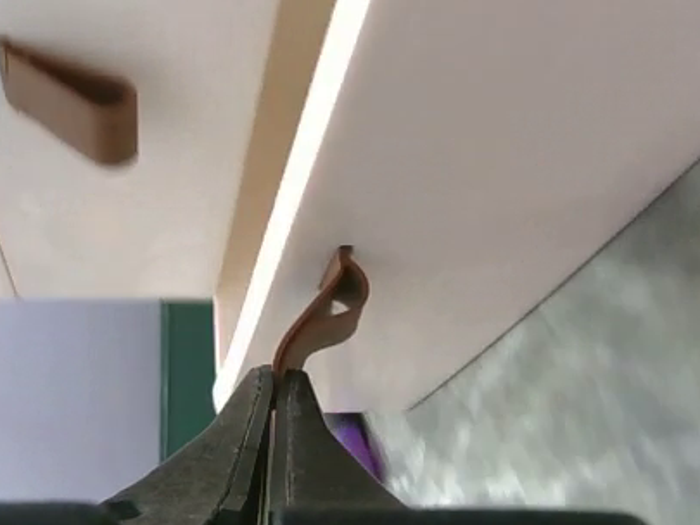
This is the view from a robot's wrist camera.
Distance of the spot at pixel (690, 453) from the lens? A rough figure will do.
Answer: 0.13 meters
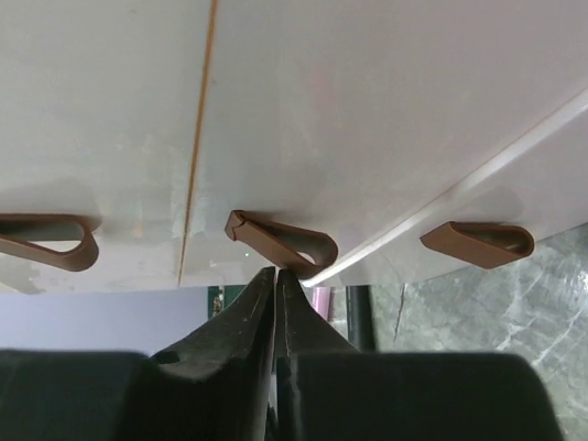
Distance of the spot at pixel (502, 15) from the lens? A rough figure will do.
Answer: 0.07 meters
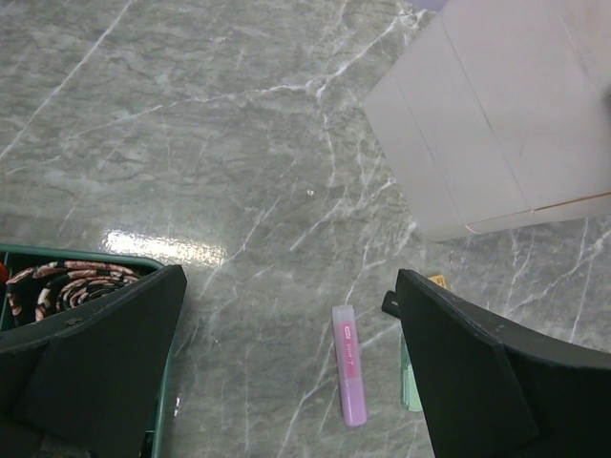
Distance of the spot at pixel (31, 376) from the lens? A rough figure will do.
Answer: 0.07 meters
